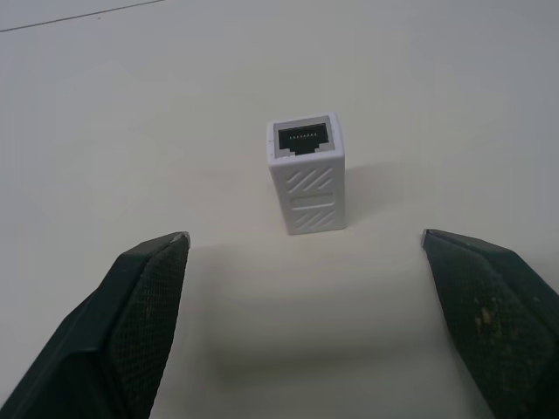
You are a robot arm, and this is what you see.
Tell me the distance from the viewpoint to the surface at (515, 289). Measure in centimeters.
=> 6.2 centimeters
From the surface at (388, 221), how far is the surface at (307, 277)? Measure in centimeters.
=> 3.1 centimeters
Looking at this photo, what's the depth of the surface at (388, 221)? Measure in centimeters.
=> 11.0 centimeters
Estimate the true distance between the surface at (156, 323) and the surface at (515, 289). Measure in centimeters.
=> 7.1 centimeters
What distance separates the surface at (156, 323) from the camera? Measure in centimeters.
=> 7.4 centimeters
